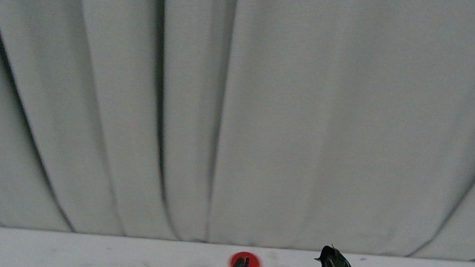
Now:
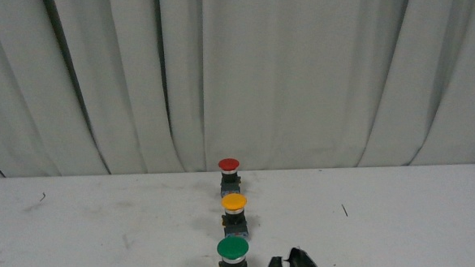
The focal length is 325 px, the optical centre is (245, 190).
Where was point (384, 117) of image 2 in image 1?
[471, 207]
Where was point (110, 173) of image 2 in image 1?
[73, 231]
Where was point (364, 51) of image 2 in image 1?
[469, 118]
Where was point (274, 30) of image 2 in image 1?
[342, 72]
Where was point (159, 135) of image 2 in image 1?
[146, 197]
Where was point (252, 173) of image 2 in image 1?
[270, 253]
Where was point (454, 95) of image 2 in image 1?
out of view
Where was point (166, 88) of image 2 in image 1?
[162, 134]
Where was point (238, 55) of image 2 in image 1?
[278, 102]
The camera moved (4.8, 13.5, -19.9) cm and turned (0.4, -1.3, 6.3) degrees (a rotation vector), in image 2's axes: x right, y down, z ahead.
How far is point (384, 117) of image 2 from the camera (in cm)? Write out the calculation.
Same point in image 1: (471, 207)
Lens distortion: small
Without the rotation = (471, 207) rotated by (-0.4, 1.3, -6.3) degrees = (483, 184)
Parallax in x = 483 - 384 = 99 px
Pixels from centre = 483 - 245 = 238 px
Depth = (focal length × move right - pixels from centre × move ahead) / parallax = (325 × 4.8 - 238 × (-19.9)) / 99 = (1560 - (-4736.2)) / 99 = 6296.2 / 99 = 63.6 cm
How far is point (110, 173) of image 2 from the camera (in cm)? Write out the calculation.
Same point in image 1: (73, 231)
Lens distortion: small
Without the rotation = (73, 231) rotated by (-0.4, 1.3, -6.3) degrees = (88, 251)
Parallax in y = 251 - 173 = 78 px
Pixels from centre = 251 - 190 = 61 px
Depth = (focal length × move down - pixels from centre × move ahead) / parallax = (325 × 13.5 - 61 × (-19.9)) / 78 = (4387.5 - (-1213.9)) / 78 = 5601.4 / 78 = 71.8 cm
